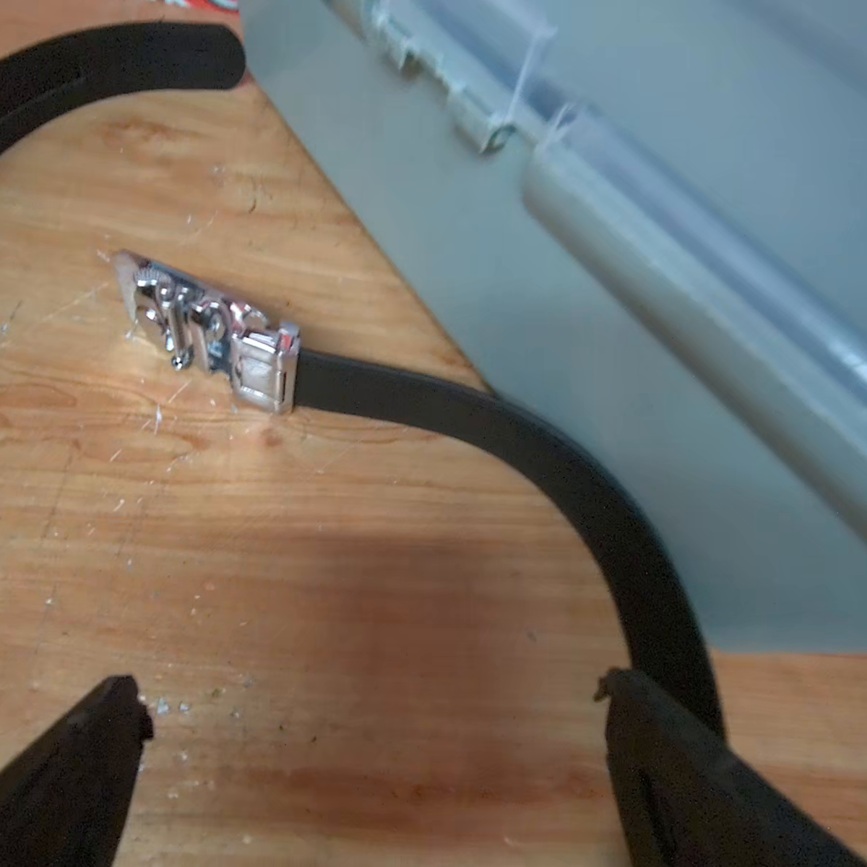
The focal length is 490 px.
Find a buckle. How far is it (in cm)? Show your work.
Pixel: (209, 329)
Edges: (123, 295), (295, 373)
Size in the image = sqrt((295 - 123)^2 + (373 - 295)^2) = 189 px
Actual size: about 8.0 cm
Distance from the camera = focal length * actual size / size in the image = 490 * 8.0 / 189 = 20.7 cm
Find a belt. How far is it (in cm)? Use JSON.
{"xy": [171, 305], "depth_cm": 18.8}
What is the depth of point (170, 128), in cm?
29.3
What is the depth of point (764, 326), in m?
0.114
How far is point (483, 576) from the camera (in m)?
0.191
